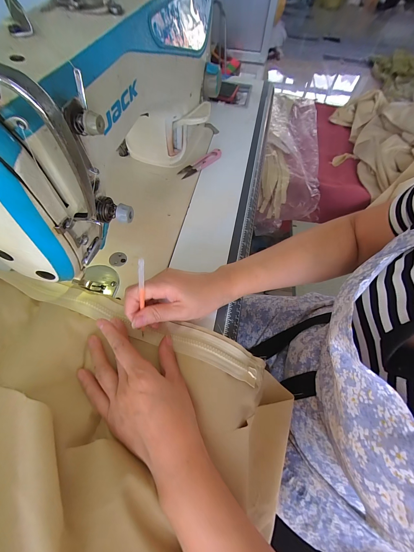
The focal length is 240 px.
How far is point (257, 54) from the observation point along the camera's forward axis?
1.720 meters

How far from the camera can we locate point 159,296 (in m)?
0.254

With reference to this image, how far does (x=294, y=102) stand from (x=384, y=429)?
3.412 ft

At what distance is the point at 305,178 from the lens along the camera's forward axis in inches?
28.27

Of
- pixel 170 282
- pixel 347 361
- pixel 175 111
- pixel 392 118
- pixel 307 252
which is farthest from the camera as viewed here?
pixel 392 118

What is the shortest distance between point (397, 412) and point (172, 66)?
1.333 ft

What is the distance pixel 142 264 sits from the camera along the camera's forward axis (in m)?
0.226

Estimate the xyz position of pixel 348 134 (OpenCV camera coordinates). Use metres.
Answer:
(0.507, -0.507, 0.842)

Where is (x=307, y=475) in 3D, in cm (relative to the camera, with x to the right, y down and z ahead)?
(13.9, 27.6, 32.5)

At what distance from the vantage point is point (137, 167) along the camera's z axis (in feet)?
1.461

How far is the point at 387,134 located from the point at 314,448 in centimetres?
93.9

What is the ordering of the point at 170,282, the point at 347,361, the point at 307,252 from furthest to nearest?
the point at 307,252 > the point at 170,282 > the point at 347,361

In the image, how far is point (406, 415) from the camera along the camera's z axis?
0.511 feet

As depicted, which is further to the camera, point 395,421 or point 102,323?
point 102,323

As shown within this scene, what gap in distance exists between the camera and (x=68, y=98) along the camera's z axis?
16.3 centimetres

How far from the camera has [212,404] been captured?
0.241 meters

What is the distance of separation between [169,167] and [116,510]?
1.513ft

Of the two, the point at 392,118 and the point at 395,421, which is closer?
the point at 395,421

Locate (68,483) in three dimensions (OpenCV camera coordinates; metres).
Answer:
(-0.109, 0.164, 0.186)

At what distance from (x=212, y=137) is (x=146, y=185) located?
19.3 cm

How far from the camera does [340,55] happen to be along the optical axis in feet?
5.979

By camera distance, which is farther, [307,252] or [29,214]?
[307,252]

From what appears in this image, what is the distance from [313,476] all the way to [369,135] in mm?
969
